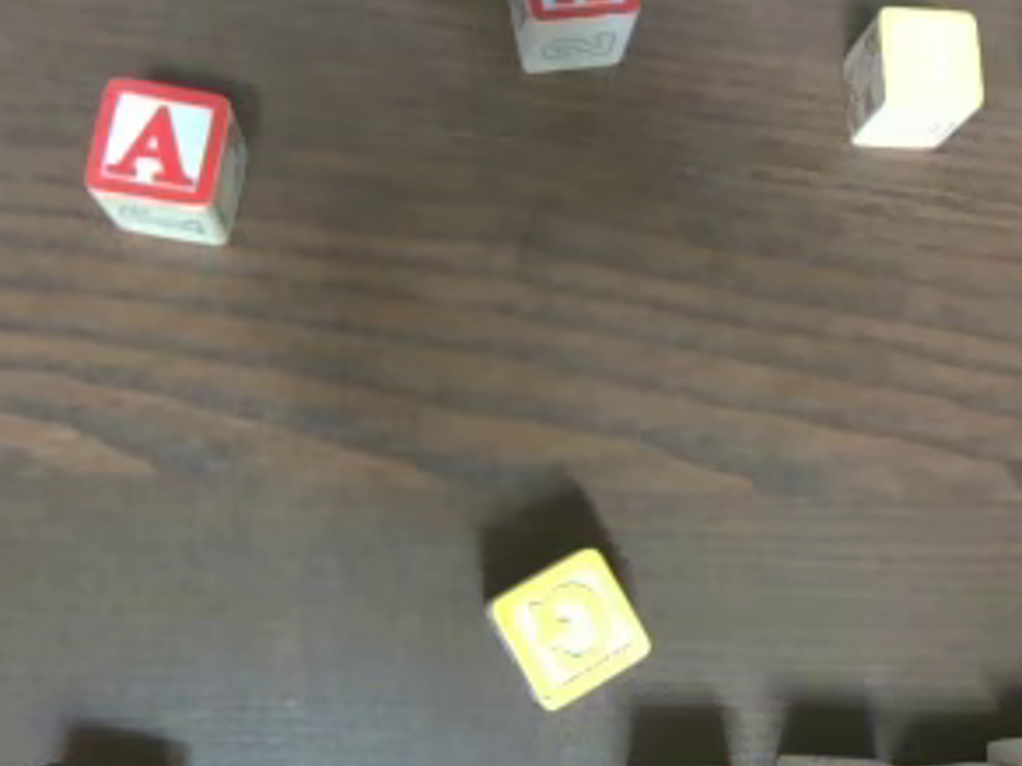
Operator: 0.016 m wide hole, the yellow-sided cube near (565, 620) pass or not
Robot: no
